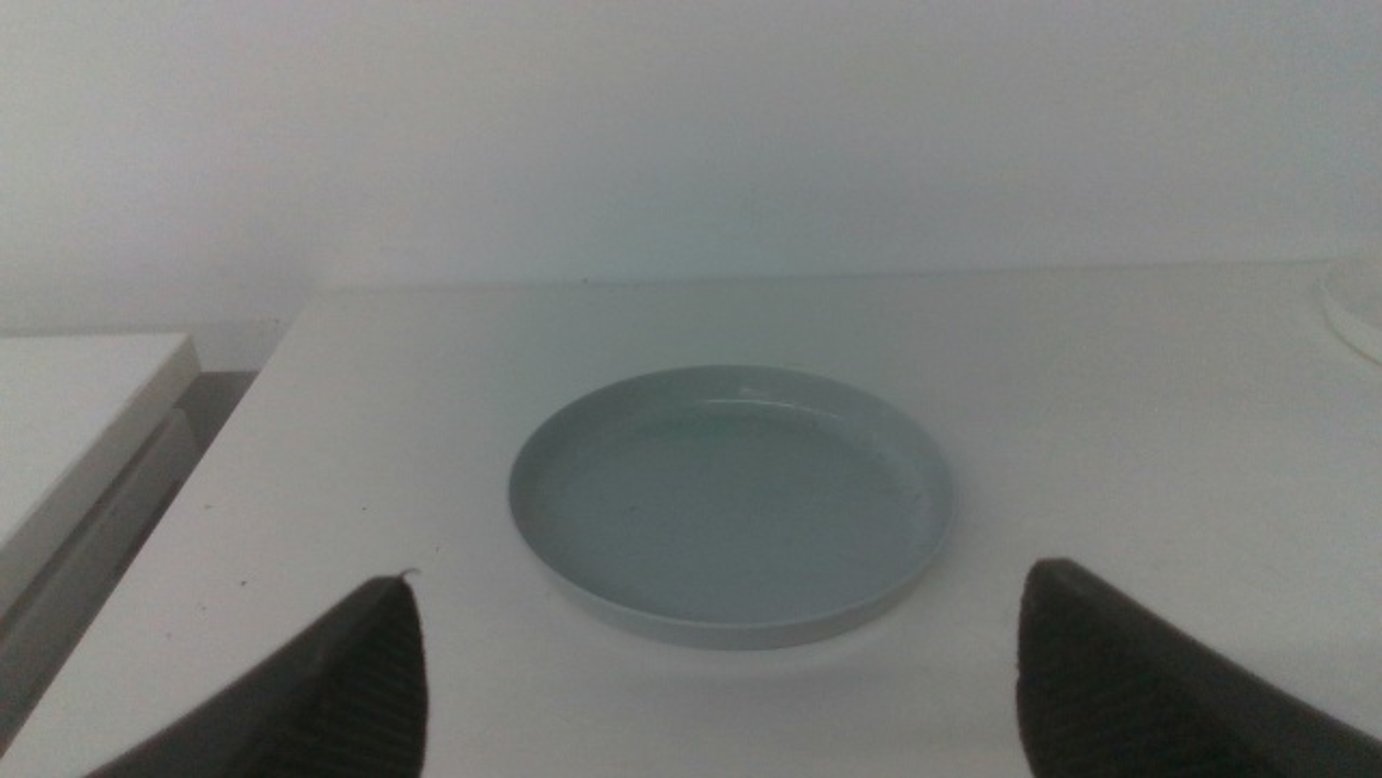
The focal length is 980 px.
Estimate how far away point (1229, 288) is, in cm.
60.9
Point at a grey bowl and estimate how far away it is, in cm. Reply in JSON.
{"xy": [730, 489], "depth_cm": 42.8}
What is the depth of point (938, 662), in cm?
34.1
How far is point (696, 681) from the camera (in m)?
0.335
